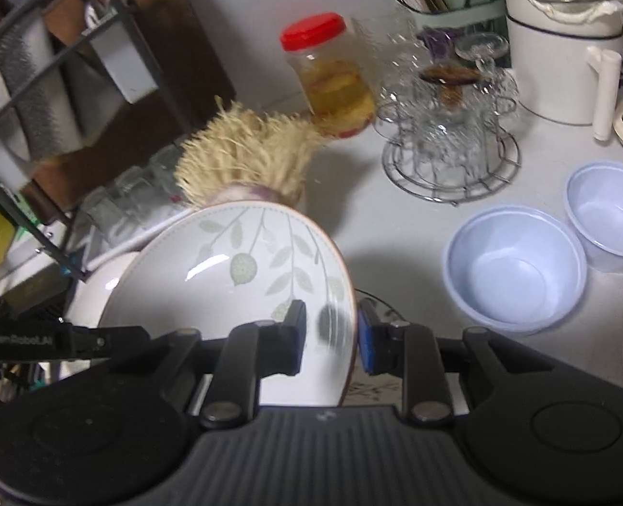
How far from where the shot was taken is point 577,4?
0.231 meters

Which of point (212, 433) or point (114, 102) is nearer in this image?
point (212, 433)

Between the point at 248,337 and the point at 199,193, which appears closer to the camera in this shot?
the point at 248,337

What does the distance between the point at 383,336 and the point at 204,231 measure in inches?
6.01

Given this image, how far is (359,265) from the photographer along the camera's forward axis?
13.86 inches

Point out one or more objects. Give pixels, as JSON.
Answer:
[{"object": "glass rack", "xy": [452, 142]}]

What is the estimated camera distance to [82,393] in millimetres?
56

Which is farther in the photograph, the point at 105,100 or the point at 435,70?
the point at 105,100

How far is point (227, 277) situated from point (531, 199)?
1.018 ft

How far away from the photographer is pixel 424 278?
12.51 inches

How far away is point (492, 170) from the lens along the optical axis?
1.179ft

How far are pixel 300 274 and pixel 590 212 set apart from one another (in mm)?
309

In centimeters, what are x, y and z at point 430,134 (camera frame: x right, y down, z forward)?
(11.0, -10.9, 30.5)

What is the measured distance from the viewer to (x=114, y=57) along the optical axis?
306 mm

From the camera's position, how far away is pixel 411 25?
396 millimetres

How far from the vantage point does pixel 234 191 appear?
12.78 inches

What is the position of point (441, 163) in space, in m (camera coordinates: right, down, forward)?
(0.124, -0.084, 0.317)

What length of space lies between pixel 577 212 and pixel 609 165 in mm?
62
